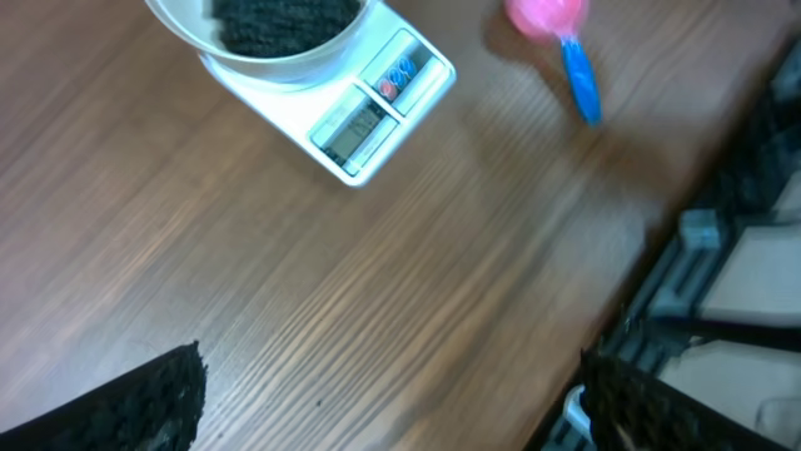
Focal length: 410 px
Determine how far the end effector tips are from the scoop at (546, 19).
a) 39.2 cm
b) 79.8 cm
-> a)
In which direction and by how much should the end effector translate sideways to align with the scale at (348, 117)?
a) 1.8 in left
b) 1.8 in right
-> a)
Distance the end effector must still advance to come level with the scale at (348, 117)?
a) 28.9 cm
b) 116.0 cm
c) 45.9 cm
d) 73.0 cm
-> a)
